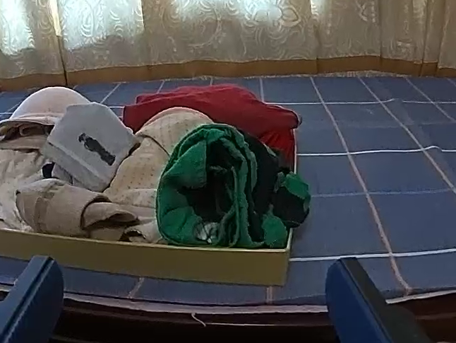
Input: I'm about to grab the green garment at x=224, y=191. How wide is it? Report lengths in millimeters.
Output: 103
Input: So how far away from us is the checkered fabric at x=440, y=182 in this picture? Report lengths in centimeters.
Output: 37.6
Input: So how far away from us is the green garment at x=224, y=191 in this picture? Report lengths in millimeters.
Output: 291
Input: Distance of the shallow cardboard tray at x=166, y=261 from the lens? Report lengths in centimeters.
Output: 28.4
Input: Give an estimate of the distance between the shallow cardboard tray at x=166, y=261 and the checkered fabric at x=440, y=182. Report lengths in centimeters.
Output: 27.9
